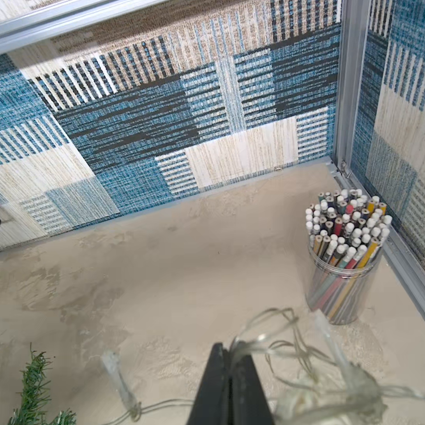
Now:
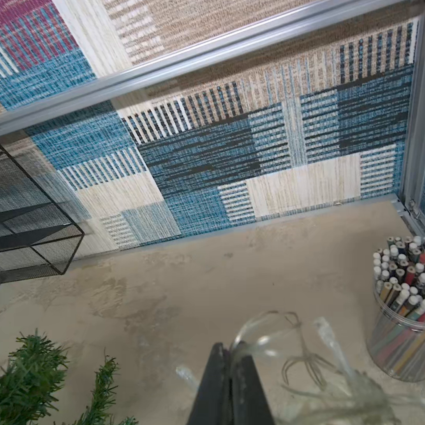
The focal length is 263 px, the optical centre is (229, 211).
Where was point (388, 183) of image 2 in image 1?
[322, 146]
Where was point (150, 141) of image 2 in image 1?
[68, 107]
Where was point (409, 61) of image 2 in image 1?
[337, 20]
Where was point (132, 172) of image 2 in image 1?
[52, 146]
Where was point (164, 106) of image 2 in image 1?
[80, 64]
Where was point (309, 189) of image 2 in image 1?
[250, 155]
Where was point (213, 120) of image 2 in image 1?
[141, 81]
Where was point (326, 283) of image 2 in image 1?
[268, 245]
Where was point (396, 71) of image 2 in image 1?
[325, 30]
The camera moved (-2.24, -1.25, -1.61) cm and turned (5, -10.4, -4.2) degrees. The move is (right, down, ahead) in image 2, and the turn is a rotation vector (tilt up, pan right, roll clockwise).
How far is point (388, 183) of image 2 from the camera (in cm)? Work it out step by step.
Same point in image 1: (322, 146)
Lens distortion: small
Corrected for the turn = (322, 146) rotated by (-5, 10.4, 4.2) degrees = (382, 175)
Disparity in y = 175 - 183 = -8 px, too small to triangulate
Estimated depth ≈ 62.3 cm
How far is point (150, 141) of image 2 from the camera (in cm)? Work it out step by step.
Same point in image 1: (68, 107)
Lens distortion: small, but non-square pixels can throw off triangulation
Estimated depth ≈ 58.1 cm
